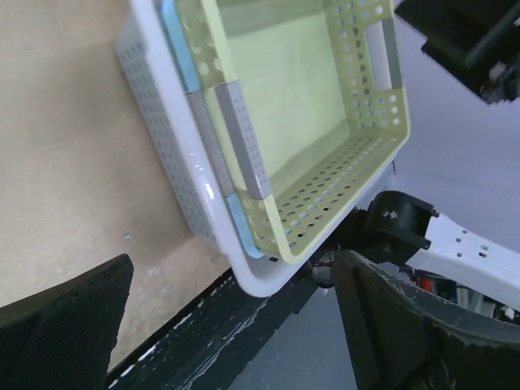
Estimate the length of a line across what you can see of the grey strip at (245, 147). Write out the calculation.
Actual span ≈ 7.9 cm
Edge pixels: (226, 84), (261, 198)
Span in pixels = √((261 − 226)² + (198 − 84)²) = 119 px
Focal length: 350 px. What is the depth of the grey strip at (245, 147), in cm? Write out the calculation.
Depth = focal length × actual span / span in pixels = 350 × 7.9 / 119 = 23.2 cm
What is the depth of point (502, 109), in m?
0.56
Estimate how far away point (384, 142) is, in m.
0.46
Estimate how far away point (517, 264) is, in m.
0.40
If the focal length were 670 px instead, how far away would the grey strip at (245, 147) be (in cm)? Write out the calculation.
Depth = focal length × actual span / span in pixels = 670 × 7.9 / 119 = 44.5 cm
